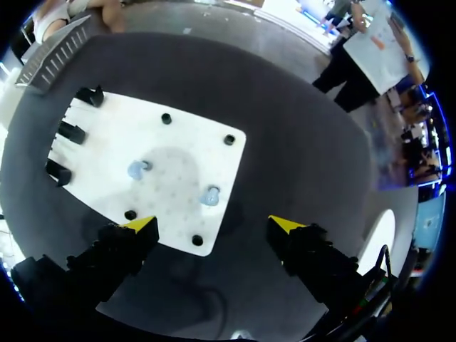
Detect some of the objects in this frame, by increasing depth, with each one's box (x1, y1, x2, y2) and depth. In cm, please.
- light blue plastic part: [128, 161, 152, 181], 12.6 cm
- light blue plastic part: [200, 187, 220, 206], 14.0 cm
- white plastic board: [49, 93, 246, 256], 16.5 cm

